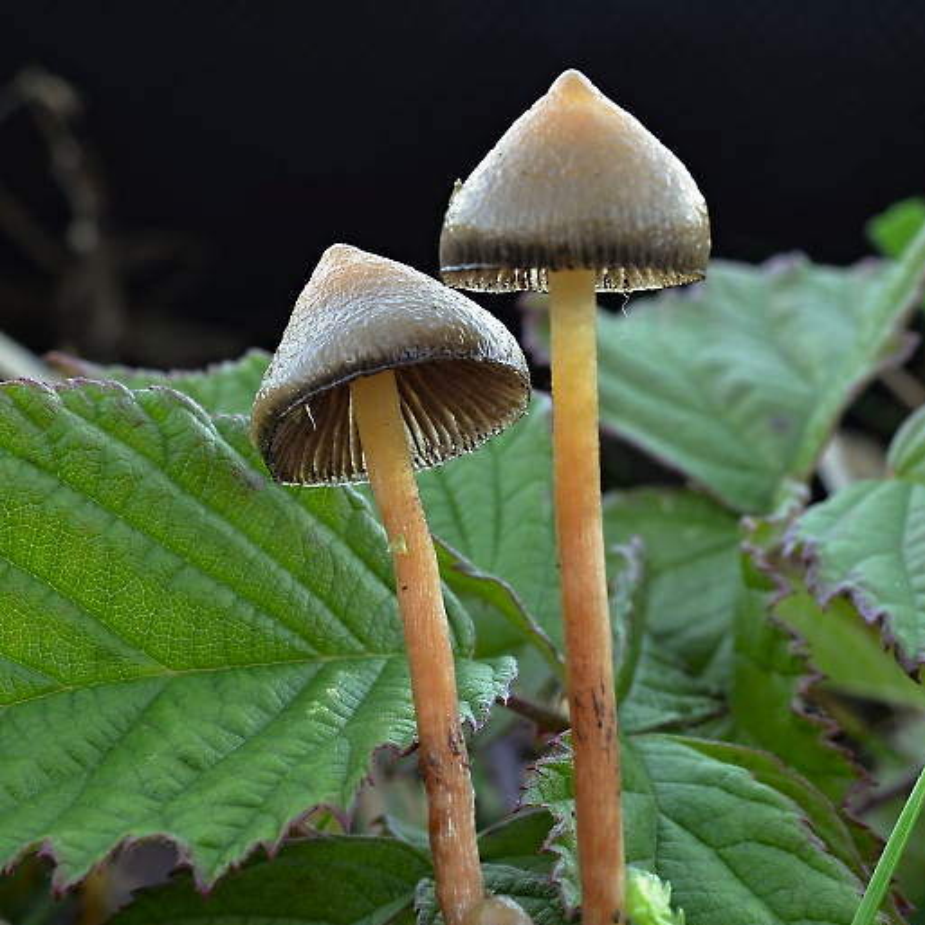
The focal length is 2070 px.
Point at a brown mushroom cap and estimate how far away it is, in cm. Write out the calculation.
Pixel: (366, 343)
Opposite edges: (255, 401), (514, 339)
Size in the image = √((514 − 255)² + (401 − 339)²) = 266 px
True size ≈ 1.6 cm
Distance from the camera = focal length × true size ÷ size in the image = 2070 × 1.6 ÷ 266 = 12.5 cm
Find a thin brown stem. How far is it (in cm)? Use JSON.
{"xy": [446, 812], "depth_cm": 12.7}
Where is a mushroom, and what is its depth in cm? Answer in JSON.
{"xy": [581, 244], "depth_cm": 11.6}
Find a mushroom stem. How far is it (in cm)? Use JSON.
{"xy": [594, 839], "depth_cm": 12.3}
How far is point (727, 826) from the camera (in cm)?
13.8
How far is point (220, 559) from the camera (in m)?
0.142
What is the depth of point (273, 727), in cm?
13.8
